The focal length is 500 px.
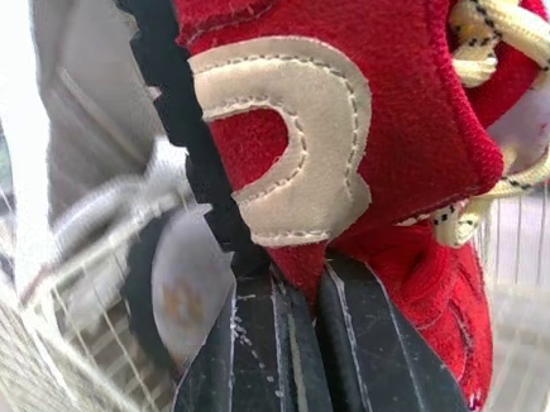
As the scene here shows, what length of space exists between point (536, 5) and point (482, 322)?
7.2 centimetres

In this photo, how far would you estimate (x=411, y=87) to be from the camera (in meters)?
0.068

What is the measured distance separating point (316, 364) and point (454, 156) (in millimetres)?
34

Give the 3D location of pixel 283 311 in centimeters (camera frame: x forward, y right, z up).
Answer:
(7.1, 0.1, -1.5)

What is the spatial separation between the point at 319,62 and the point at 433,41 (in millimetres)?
15

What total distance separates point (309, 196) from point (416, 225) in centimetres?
2.9

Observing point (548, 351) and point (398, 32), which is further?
point (548, 351)

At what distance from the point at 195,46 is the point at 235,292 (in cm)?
3.7

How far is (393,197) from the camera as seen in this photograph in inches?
2.96

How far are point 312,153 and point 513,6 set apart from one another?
0.118ft

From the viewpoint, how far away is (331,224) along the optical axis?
7.5 cm

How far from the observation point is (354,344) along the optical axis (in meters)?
0.064

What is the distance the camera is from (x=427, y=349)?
65 millimetres

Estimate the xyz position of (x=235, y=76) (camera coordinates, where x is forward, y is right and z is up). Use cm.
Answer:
(7.3, -0.6, 1.8)

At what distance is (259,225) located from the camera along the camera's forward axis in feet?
0.250

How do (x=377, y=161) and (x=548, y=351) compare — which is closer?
(x=377, y=161)

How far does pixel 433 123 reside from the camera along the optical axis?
69 mm

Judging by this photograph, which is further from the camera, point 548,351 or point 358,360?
point 548,351

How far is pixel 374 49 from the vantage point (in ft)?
0.225

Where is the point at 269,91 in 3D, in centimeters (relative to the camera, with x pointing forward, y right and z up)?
(7.1, -0.1, 1.6)

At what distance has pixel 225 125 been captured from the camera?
3.00 inches
